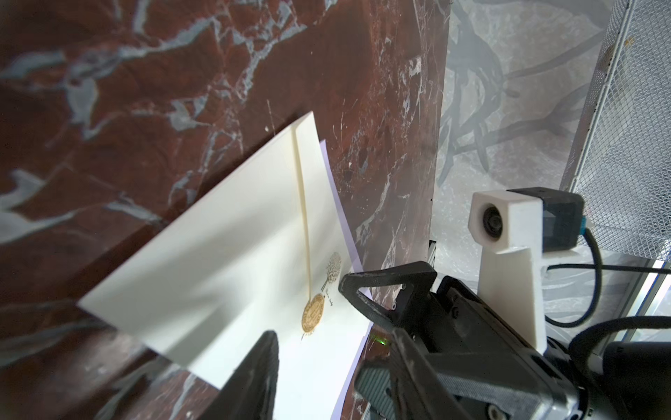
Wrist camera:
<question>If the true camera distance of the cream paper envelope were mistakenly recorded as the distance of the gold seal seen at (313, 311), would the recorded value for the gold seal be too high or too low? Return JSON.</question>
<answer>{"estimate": "too low"}</answer>
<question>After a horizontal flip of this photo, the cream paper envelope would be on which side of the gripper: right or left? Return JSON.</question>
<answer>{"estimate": "right"}</answer>
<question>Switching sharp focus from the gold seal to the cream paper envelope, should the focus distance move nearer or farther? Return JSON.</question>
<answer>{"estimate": "nearer"}</answer>
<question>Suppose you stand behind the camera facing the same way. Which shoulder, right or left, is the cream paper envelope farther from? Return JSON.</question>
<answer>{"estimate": "right"}</answer>
